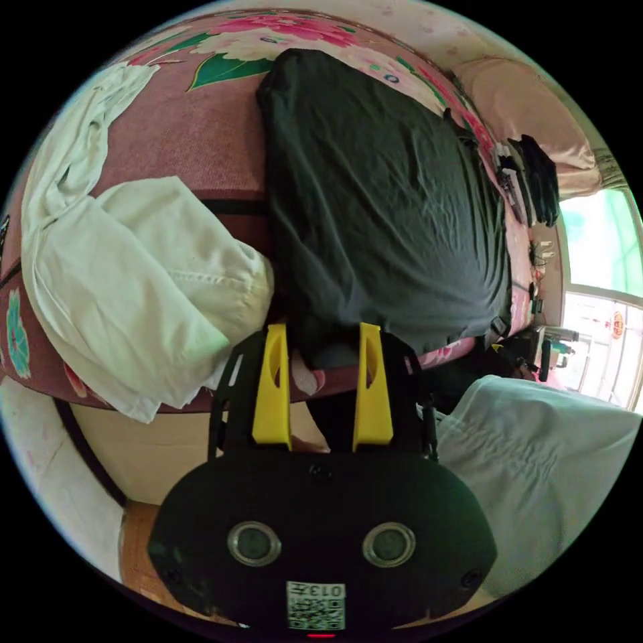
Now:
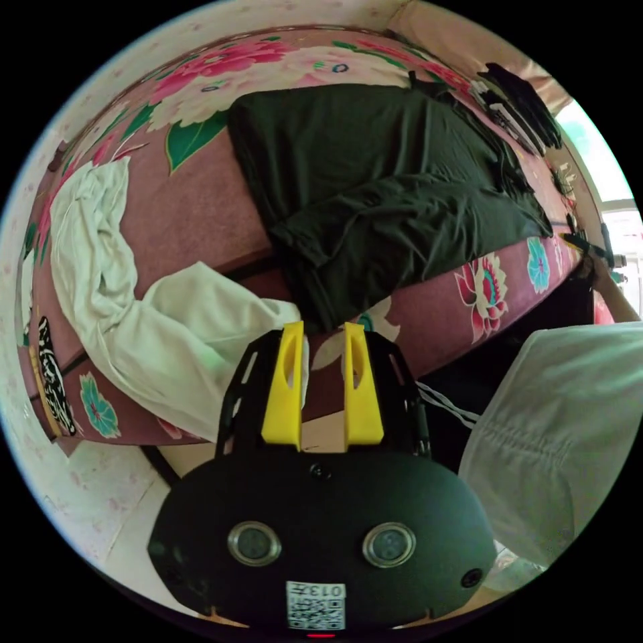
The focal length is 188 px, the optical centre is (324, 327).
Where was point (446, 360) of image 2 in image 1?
hidden
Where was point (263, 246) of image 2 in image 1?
[249, 188]
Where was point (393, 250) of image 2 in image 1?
[384, 247]
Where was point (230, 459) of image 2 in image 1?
on the gripper
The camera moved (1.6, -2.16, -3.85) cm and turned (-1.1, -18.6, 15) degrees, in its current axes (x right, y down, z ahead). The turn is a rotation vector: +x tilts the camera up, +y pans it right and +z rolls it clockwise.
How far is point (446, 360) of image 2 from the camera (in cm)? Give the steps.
Match in image 1: hidden, so can't triangulate
Depth ≈ 22.9 cm
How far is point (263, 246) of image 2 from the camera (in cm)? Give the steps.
Match in image 1: (249, 188)
Lens distortion: too large to triangulate
Depth ≈ 18.4 cm
